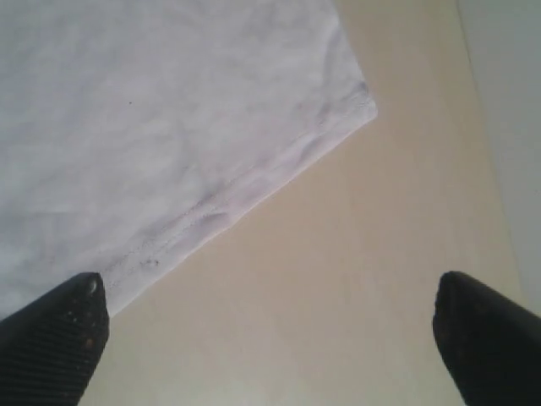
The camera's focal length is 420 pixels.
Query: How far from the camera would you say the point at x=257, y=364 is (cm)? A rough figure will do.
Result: 25 cm from the camera.
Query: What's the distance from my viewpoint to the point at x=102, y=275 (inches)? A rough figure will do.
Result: I'd estimate 8 in.
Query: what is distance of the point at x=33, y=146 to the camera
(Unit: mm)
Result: Roughly 187 mm.
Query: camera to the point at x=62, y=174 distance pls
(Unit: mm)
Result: Approximately 194 mm.
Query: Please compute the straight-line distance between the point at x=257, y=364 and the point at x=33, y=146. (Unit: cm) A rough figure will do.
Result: Approximately 17 cm.
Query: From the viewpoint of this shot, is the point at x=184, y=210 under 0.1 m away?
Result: no
